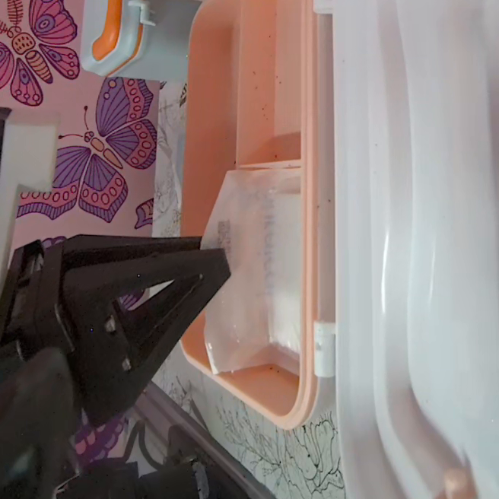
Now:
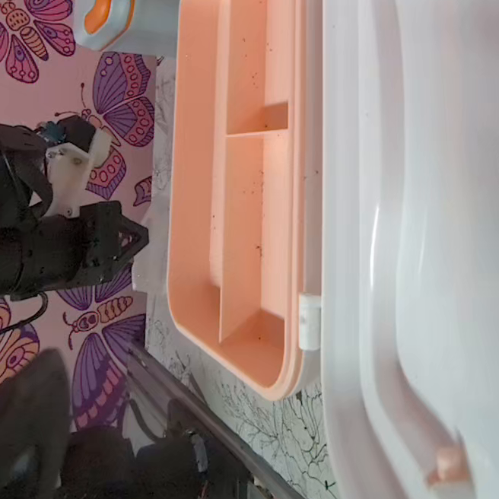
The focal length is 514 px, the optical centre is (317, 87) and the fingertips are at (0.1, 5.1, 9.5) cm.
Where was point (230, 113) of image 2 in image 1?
[241, 143]
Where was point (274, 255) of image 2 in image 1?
[288, 284]
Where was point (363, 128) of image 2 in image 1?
[373, 162]
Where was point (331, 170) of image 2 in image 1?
[343, 199]
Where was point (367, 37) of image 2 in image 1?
[377, 75]
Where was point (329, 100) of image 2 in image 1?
[341, 131]
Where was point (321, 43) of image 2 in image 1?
[332, 80]
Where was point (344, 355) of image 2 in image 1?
[358, 381]
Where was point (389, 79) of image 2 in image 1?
[398, 115]
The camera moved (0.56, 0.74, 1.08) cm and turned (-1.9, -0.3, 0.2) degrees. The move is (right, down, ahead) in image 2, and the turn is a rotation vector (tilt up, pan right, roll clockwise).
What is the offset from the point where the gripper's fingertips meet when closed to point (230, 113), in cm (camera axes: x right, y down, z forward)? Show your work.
Same point in image 1: (241, 143)
Lens distortion: small, but non-square pixels can throw off triangulation
Estimated depth ≈ 30.1 cm
Right of the camera = (x - centre x) · depth / focal length = (230 - 317) · 30.1 / 514 = -5.1 cm
Down from the camera = (y - centre y) · depth / focal length = (113 - 87) · 30.1 / 514 = 1.5 cm
Offset = (right, down, depth) - fingertips = (-5.1, 1.5, 30.1) - (0.1, 5.1, 9.5) = (-5.2, -3.6, 20.6) cm
If I closed now, would that point be between the fingertips? no
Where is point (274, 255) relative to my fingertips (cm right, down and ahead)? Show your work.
Same point in image 1: (288, 284)
Lens distortion: small, but non-square pixels can throw off triangulation
Estimated depth ≈ 27.9 cm
Right of the camera ≈ -2.3 cm
Down from the camera ≈ 8.5 cm
Offset = (right, down, depth) - fingertips = (-2.3, 8.5, 27.9) - (0.1, 5.1, 9.5) = (-2.4, 3.4, 18.4) cm
If I closed now, would that point be between the fingertips? no
